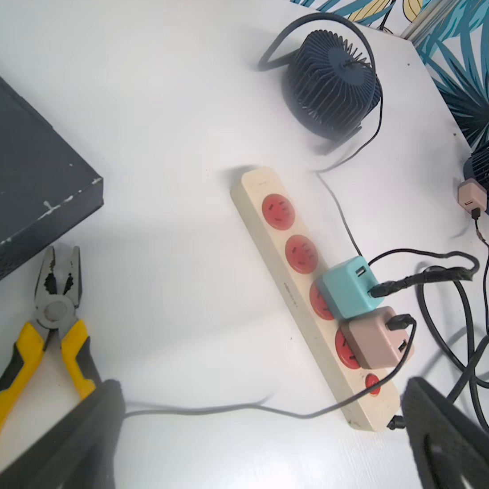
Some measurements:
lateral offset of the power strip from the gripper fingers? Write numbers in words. Right: seventeen millimetres.
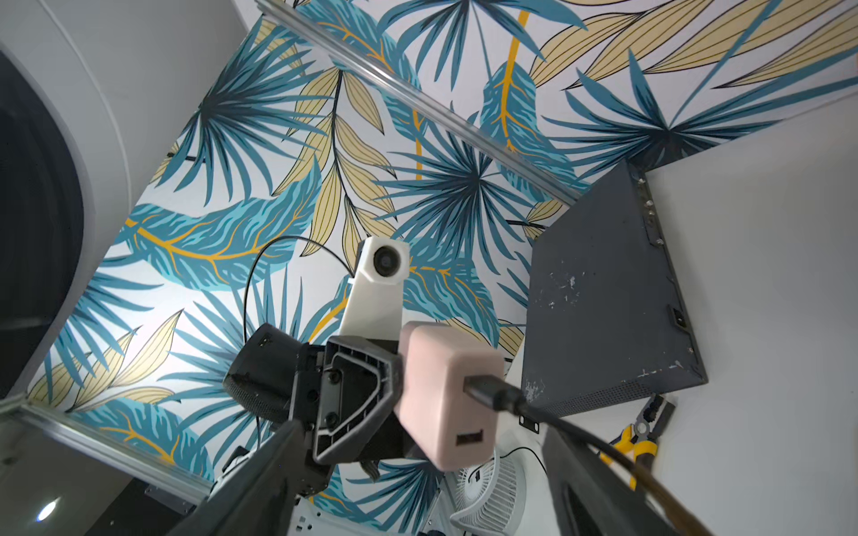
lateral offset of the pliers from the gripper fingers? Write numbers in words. Right: two hundred sixty-four millimetres.
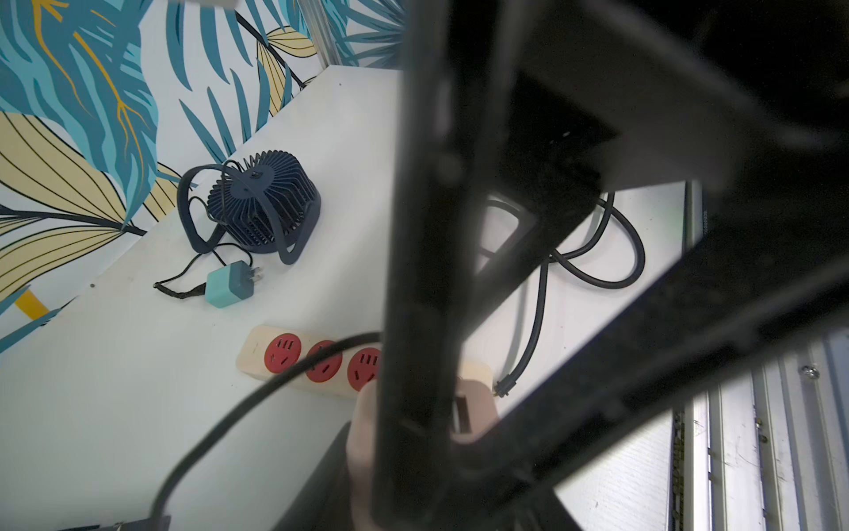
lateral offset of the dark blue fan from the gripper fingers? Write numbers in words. Left: one hundred ninety-five millimetres.
